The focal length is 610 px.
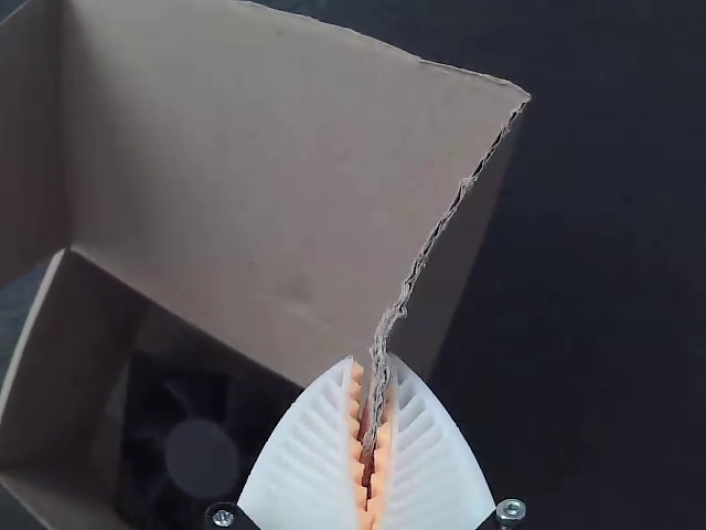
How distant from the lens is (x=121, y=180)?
7.98 inches

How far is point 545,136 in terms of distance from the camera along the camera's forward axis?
0.303 m

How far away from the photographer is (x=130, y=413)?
0.276 meters

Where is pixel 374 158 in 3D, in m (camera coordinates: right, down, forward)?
(0.003, -0.031, 0.157)

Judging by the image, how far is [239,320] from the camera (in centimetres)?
20.8

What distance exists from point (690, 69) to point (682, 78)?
12 millimetres

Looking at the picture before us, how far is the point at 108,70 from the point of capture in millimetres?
180

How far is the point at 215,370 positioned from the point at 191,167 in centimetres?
14.4

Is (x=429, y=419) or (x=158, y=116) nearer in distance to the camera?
(x=429, y=419)

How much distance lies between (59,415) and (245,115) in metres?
0.195

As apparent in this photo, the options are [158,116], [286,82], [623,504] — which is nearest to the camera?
[286,82]

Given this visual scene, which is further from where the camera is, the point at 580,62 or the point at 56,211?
the point at 580,62

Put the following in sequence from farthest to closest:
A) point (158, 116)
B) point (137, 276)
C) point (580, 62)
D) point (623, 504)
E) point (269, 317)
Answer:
point (580, 62) > point (623, 504) > point (137, 276) > point (269, 317) > point (158, 116)

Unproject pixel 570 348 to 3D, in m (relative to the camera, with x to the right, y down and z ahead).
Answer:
(0.102, 0.034, 0.280)

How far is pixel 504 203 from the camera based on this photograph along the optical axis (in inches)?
11.81

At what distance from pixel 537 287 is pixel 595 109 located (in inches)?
4.21

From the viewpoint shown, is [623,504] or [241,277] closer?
[241,277]

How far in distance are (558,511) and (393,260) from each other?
177 mm

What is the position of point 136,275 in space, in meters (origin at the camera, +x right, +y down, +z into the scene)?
(-0.088, -0.001, 0.224)

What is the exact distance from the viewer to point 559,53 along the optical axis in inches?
12.23

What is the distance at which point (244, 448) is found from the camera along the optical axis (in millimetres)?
260

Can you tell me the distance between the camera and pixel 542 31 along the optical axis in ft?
1.034

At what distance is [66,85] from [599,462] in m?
0.290
